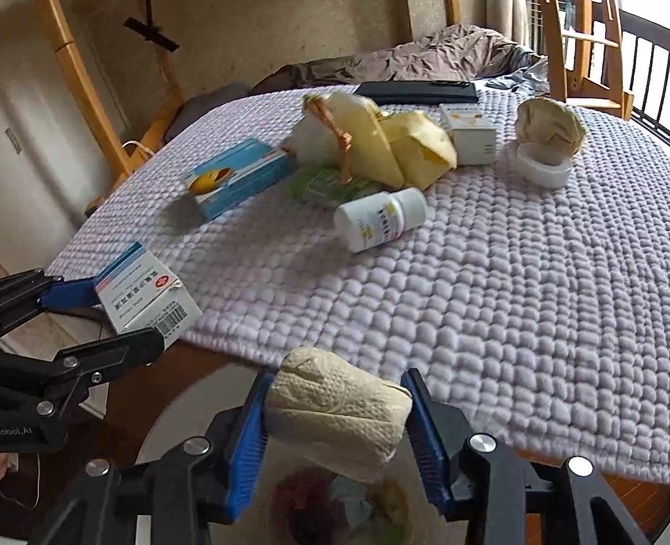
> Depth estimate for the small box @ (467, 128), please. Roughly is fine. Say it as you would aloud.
nine inches
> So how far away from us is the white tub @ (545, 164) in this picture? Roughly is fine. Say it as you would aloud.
nine inches
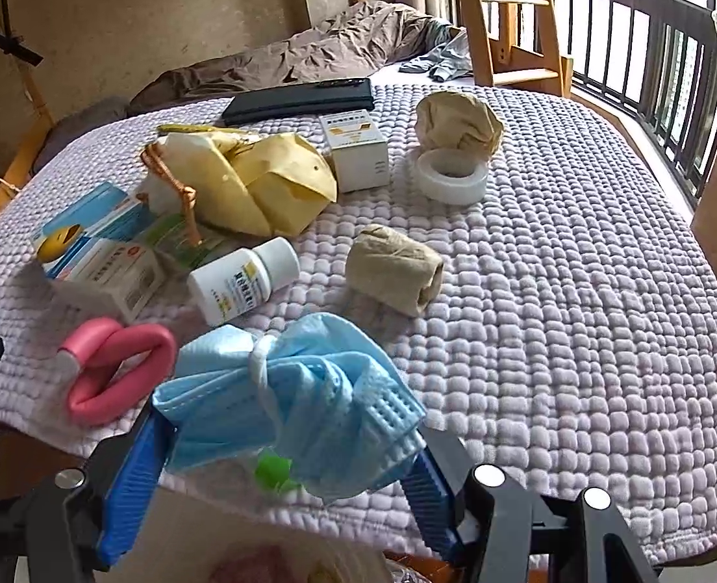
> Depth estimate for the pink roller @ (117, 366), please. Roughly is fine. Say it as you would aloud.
seven inches
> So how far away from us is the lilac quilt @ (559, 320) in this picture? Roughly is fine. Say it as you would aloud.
seven inches
